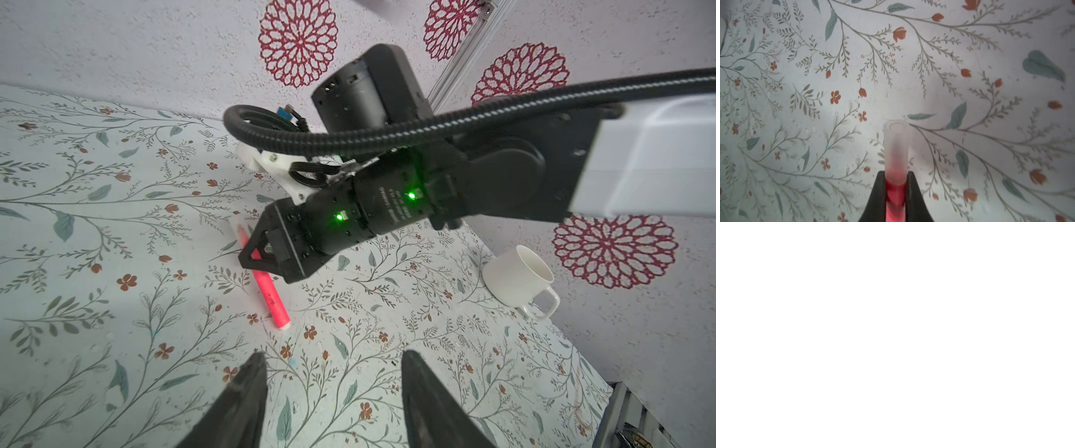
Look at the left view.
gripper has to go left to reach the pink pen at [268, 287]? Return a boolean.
True
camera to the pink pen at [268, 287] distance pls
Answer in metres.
About 0.282 meters.
